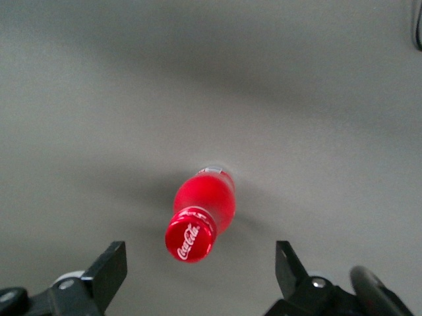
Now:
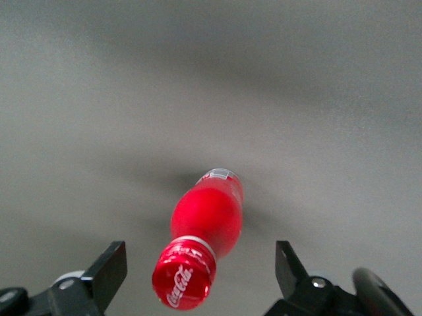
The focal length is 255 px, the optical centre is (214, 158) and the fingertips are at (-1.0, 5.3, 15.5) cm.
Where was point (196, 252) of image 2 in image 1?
[201, 215]
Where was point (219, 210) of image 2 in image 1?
[216, 192]
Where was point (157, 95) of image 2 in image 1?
[157, 99]
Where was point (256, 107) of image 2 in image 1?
[247, 111]
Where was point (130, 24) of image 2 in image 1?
[134, 35]
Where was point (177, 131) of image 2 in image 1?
[174, 132]
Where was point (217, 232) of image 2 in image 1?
[216, 208]
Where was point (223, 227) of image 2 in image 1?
[220, 205]
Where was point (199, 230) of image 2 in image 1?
[201, 203]
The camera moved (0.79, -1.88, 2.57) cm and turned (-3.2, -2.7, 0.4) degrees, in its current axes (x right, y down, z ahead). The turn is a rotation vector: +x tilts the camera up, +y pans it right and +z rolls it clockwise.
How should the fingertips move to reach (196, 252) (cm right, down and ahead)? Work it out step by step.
In image 1: (201, 215)
Lens distortion: small
With the camera's turn undone = (201, 215) rotated by (3.2, 2.7, -0.4) degrees = (213, 200)
Parallax in y = 200 − 252 = -52 px
Pixels from centre = 200 − 158 = 42 px
Depth = (focal length × move down − pixels from centre × move ahead) / parallax = (255 × (-1.88) − 42 × 2.57) / (-52) = (-479.4 − 107.94) / (-52) = -587.34 / (-52) = 11.3 cm
Right of the camera = (x − centre x) × depth / focal length = (196 − 214) × 11.3 / 255 = -0.8 cm
Down from the camera = (y − centre y) × depth / focal length = (252 − 158) × 11.3 / 255 = 4.2 cm
Offset = (right, down, depth) − fingertips = (-0.8, 4.2, 11.3) − (-1.0, 5.3, 15.5) = (0.2, -1.1, -4.2) cm
Between the fingers? maybe
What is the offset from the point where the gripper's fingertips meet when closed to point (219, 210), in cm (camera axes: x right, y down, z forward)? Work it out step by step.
In image 1: (216, 192)
Lens distortion: small
With the camera's turn undone = (216, 192) rotated by (3.2, 2.7, -0.4) degrees = (228, 178)
Parallax in y = 178 − 210 = -32 px
Pixels from centre = 178 − 158 = 20 px
Depth = (focal length × move down − pixels from centre × move ahead) / parallax = (255 × (-1.88) − 20 × 2.57) / (-32) = (-479.4 − 51.4) / (-32) = -530.8 / (-32) = 16.6 cm
Right of the camera = (x − centre x) × depth / focal length = (219 − 214) × 16.6 / 255 = 0.3 cm
Down from the camera = (y − centre y) × depth / focal length = (210 − 158) × 16.6 / 255 = 3.4 cm
Offset = (right, down, depth) − fingertips = (0.3, 3.4, 16.6) − (-1.0, 5.3, 15.5) = (1.3, -1.9, 1.1) cm
Between the fingers? maybe
